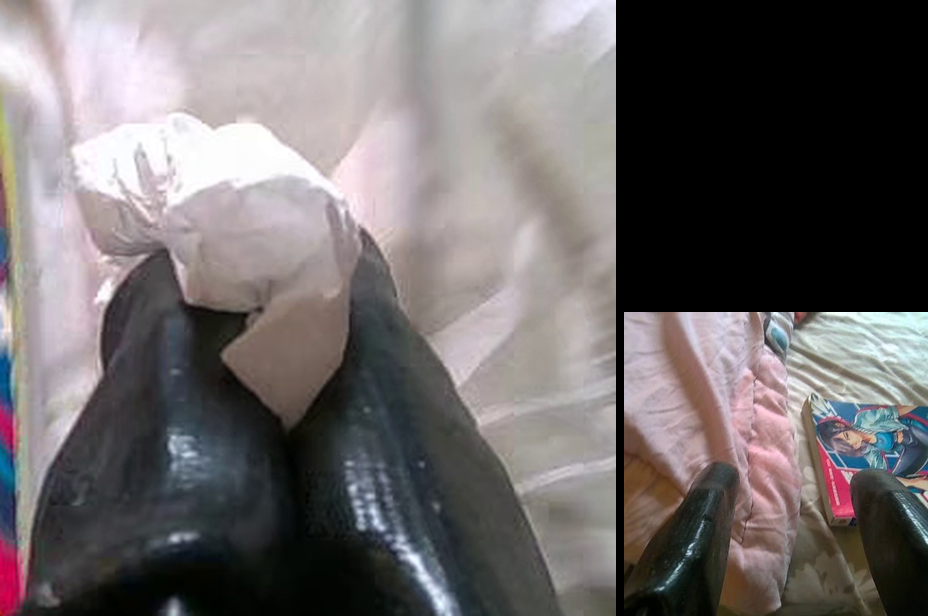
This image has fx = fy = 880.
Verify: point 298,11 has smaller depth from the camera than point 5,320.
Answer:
no
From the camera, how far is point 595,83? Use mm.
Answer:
204 mm
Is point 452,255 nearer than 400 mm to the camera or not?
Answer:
yes
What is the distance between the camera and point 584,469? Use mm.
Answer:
169 mm
